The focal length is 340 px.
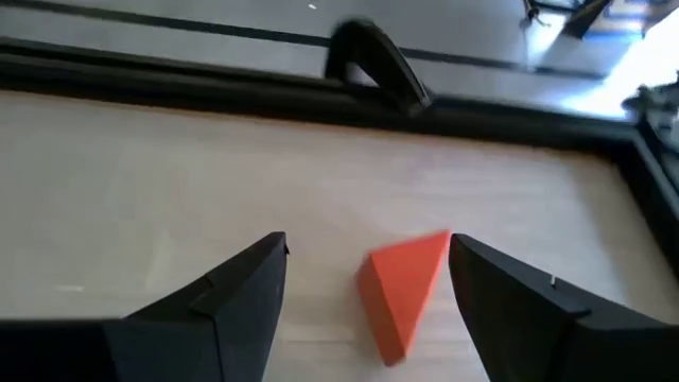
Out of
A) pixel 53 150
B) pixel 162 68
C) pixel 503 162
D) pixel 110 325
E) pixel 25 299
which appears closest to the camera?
pixel 110 325

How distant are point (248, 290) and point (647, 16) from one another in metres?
2.985

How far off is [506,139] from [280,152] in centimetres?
14.6

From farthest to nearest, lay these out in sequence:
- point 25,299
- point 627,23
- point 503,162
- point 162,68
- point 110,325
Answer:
point 627,23, point 503,162, point 162,68, point 25,299, point 110,325

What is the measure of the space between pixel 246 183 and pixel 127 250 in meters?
0.062

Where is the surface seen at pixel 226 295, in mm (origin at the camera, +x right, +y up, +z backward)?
(-21, -19, -64)

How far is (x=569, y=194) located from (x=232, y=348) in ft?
0.721

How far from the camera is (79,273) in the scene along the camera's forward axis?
0.479ft

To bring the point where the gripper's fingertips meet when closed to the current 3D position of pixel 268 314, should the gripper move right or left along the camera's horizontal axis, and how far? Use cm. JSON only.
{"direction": "left", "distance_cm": 2.7}

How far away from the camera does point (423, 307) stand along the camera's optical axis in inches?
5.01

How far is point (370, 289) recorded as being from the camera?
143mm

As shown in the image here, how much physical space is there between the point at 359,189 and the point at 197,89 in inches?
4.18

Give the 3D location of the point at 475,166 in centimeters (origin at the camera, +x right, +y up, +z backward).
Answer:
(8.3, 1.6, -21.1)

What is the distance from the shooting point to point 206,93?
194mm

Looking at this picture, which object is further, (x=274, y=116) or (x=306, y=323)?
(x=274, y=116)

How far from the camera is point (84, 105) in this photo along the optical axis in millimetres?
191

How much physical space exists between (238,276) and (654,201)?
251 millimetres

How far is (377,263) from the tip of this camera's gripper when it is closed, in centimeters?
2.8

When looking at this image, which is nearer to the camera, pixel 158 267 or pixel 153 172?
pixel 158 267

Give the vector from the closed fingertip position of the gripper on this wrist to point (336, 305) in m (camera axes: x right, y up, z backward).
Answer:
(-0.012, -0.032, -0.046)

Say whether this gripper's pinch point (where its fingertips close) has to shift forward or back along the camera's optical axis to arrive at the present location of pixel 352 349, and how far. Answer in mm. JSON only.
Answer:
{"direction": "forward", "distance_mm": 37}

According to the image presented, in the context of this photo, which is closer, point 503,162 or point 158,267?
point 158,267

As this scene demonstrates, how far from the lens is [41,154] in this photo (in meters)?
0.172

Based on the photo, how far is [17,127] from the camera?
0.583 feet

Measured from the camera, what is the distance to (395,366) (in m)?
0.145

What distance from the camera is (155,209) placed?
6.54 inches

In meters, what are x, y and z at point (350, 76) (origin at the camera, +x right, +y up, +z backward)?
(0.007, 0.073, -0.219)
